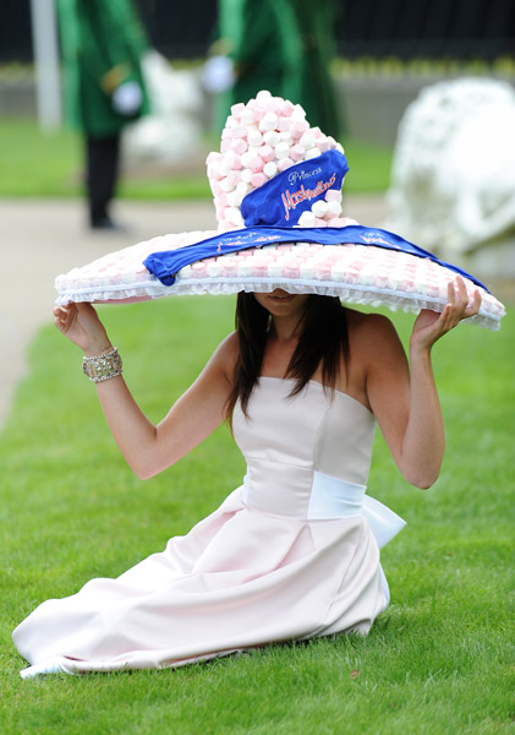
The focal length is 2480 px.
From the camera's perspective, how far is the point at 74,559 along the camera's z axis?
7.87 metres

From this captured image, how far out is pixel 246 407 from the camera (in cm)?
601

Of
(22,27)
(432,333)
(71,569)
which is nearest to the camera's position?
(432,333)

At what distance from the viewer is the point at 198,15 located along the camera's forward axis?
48.0m

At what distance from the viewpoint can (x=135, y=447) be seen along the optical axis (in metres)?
6.20

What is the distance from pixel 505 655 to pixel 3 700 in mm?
1257

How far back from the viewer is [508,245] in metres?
17.1

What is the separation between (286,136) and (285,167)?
0.07m

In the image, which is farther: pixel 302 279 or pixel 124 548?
pixel 124 548

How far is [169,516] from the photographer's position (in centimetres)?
887

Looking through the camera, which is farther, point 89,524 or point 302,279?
point 89,524

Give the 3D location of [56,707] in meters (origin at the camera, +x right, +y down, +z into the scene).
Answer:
(-0.45, 0.75, 5.50)

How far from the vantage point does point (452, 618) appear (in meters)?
6.66

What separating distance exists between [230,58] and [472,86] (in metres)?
2.02

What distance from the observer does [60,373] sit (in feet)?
44.1

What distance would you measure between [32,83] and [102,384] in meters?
45.0

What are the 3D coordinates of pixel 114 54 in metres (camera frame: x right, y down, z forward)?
(-1.19, -2.60, 20.56)

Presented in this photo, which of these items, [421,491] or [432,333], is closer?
[432,333]

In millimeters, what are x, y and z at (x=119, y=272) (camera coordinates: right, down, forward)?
(-308, -211, 5523)

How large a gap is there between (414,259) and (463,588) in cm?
198

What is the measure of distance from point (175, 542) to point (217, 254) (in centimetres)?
127

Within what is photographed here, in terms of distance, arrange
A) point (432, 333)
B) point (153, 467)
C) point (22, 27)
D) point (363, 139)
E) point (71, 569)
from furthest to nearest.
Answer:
point (22, 27) > point (363, 139) > point (71, 569) > point (153, 467) > point (432, 333)

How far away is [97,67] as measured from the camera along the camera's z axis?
20594 mm
